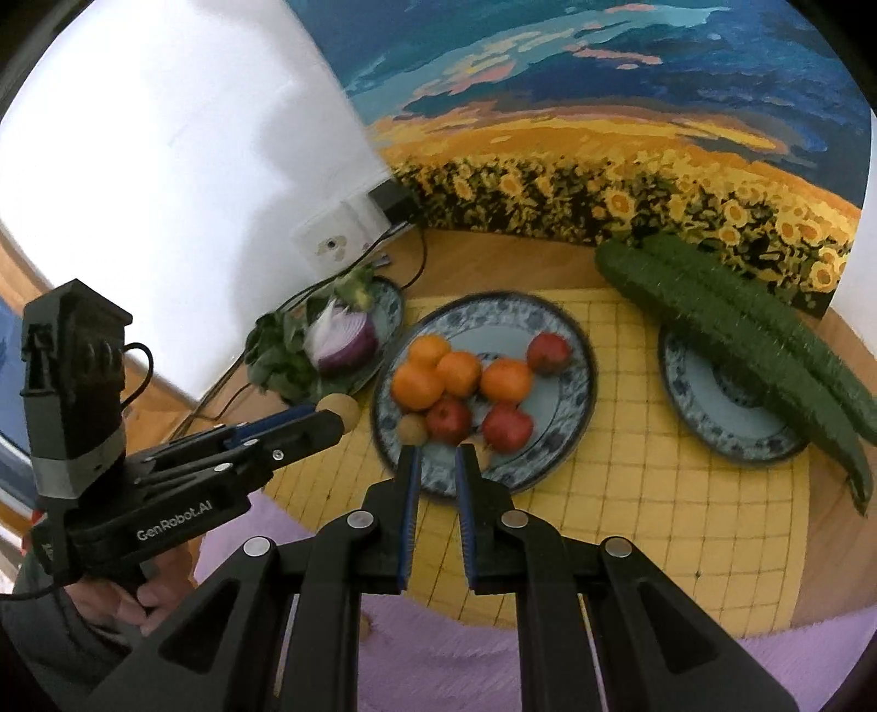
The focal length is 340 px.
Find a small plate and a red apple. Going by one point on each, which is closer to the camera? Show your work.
Small plate: pixel (491, 325), depth ≈ 28.0 cm
Red apple: pixel (507, 429), depth ≈ 20.0 cm
Compare the depths: 20.0 < 28.0
Closer to the camera: red apple
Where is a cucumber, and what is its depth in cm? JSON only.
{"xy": [726, 334], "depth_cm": 14.6}
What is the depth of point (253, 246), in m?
0.379
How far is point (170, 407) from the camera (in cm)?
45.0
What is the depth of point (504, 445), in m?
0.202
